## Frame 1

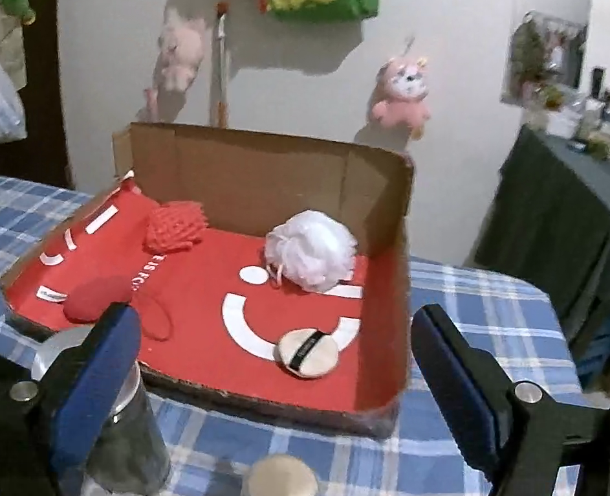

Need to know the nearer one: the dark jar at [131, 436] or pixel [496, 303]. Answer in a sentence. The closer one is the dark jar at [131, 436].
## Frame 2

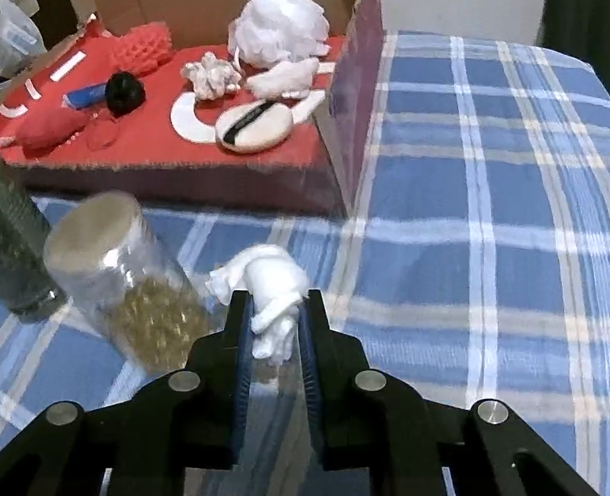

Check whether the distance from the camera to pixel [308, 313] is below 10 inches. yes
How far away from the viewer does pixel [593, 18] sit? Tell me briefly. About 24.0 inches.
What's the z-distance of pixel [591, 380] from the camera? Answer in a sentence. The camera is 5.0 inches from pixel [591, 380].
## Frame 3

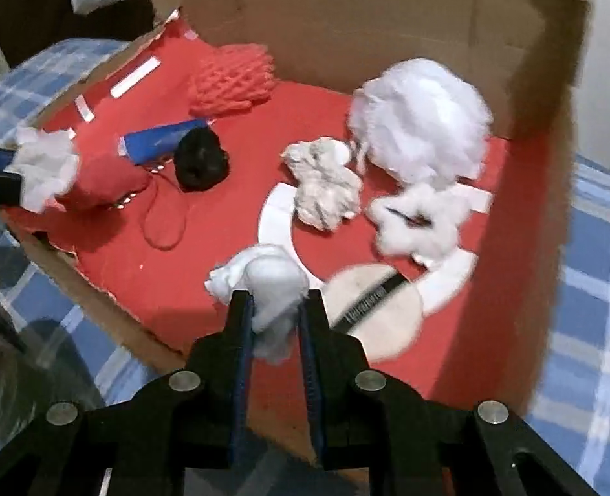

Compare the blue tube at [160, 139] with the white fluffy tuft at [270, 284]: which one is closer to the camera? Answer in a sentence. Pretty sure it's the white fluffy tuft.
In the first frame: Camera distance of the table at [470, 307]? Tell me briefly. 16.8 inches, roughly.
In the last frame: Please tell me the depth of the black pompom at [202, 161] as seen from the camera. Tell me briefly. Roughly 10.2 inches from the viewpoint.
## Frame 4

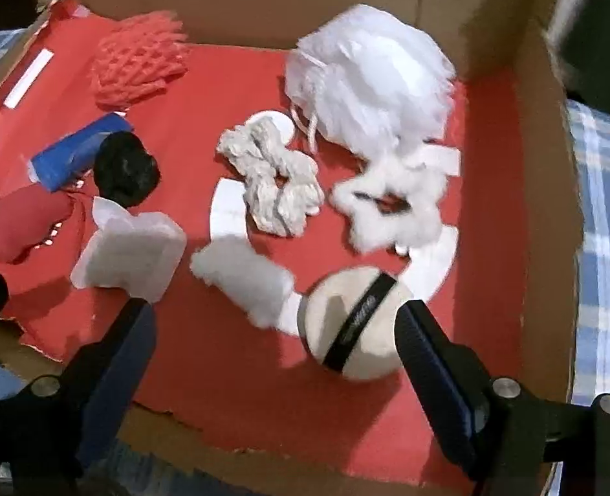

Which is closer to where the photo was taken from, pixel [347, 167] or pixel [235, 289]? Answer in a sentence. The closer one is pixel [235, 289].
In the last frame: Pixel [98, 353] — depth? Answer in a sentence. I'd say 3.3 inches.
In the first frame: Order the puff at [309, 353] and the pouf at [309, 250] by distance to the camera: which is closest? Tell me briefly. The puff, I think.
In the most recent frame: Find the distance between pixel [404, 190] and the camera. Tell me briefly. Looks like 8.1 inches.
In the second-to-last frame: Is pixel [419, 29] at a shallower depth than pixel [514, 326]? no
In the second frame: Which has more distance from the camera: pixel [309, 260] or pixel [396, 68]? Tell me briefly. Pixel [396, 68], I'd say.
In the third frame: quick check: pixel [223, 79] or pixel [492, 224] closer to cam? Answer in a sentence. It's pixel [492, 224].
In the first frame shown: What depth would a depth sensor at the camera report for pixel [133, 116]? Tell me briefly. Somewhere near 56.6 inches.
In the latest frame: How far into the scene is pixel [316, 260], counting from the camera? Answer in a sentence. It's 8.2 inches away.
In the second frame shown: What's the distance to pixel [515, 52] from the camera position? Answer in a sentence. The camera is 12.2 inches from pixel [515, 52].
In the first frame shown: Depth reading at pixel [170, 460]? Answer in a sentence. It's about 9.7 inches away.
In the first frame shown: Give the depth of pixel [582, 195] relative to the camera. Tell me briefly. Maybe 28.8 inches.
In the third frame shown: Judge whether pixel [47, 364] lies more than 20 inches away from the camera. no
